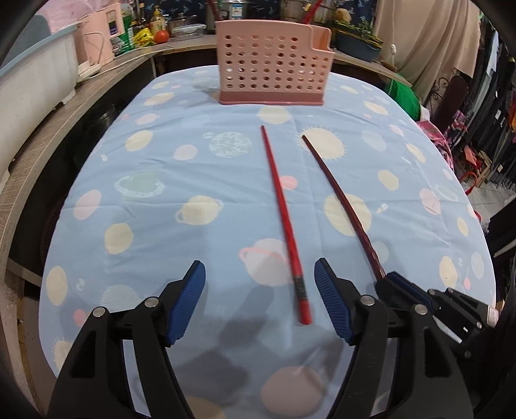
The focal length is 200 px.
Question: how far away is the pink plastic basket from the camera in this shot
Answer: Around 0.238 m.

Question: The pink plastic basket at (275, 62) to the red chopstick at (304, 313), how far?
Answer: Around 0.317 m.

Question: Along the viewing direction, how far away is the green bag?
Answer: Around 0.714 m.

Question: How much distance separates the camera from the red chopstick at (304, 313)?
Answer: Around 0.134 m.

